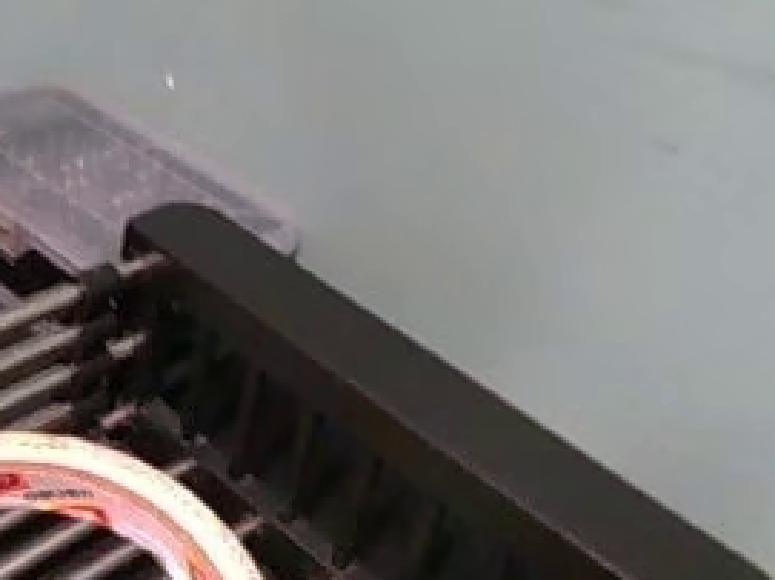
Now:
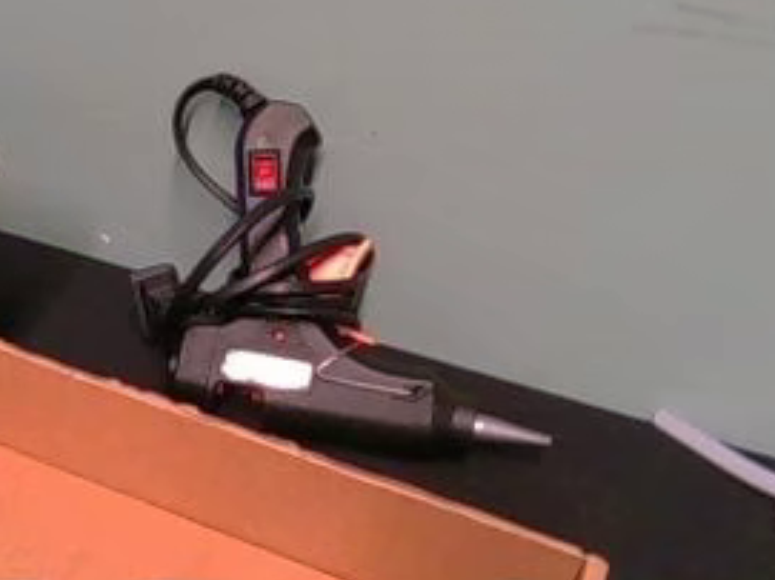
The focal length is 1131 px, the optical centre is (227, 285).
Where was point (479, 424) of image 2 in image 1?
out of view
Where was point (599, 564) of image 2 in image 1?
out of view
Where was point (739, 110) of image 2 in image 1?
out of view
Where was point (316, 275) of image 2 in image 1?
out of view
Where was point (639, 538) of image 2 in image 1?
out of view
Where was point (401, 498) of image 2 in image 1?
out of view
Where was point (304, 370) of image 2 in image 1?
out of view
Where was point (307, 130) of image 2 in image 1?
out of view
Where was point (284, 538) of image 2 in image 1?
out of view
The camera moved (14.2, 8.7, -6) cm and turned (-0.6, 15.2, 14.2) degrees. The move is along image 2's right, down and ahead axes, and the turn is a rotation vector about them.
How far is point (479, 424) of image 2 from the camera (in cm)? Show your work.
In image 1: out of view, so can't triangulate
Depth ≈ 36.4 cm
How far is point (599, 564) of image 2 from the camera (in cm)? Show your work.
In image 1: out of view, so can't triangulate
Depth ≈ 28.1 cm
